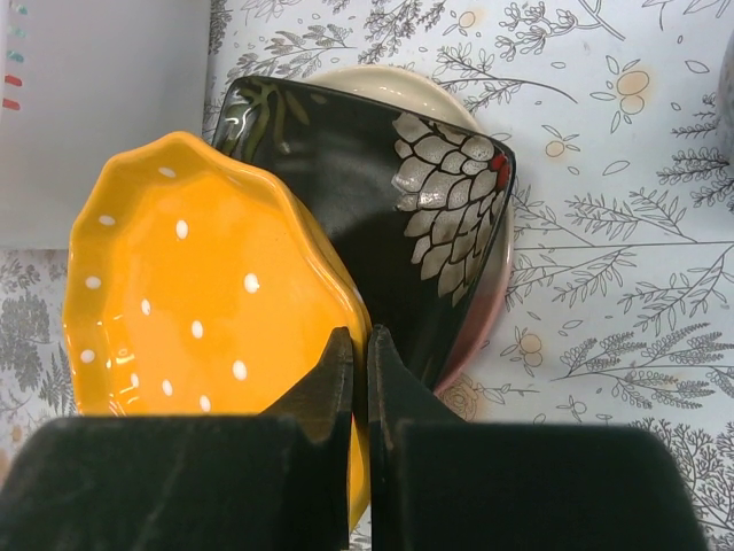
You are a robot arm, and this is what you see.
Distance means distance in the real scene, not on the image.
What's the distance between the spot at (137, 288) and the spot at (90, 91)? Answer: 12.0 cm
What is the depth value of the spot at (613, 343)? Answer: 20.7 cm
Distance from camera: which is greater, the spot at (498, 350) or the spot at (29, 358)? Answer: the spot at (29, 358)
